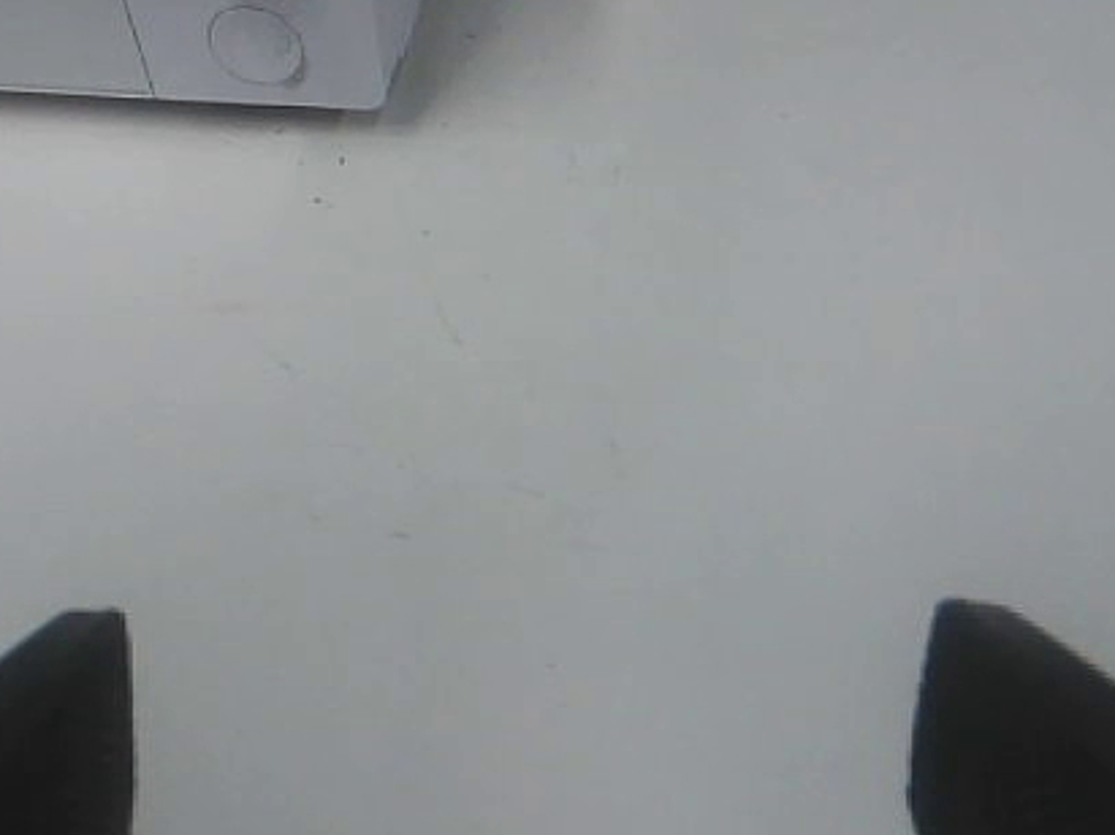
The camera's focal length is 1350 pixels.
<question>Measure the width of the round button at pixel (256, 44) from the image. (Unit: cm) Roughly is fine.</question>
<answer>I'd put it at 3 cm.</answer>
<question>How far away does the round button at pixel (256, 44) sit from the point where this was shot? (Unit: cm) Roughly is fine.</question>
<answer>The round button at pixel (256, 44) sits about 51 cm away.</answer>
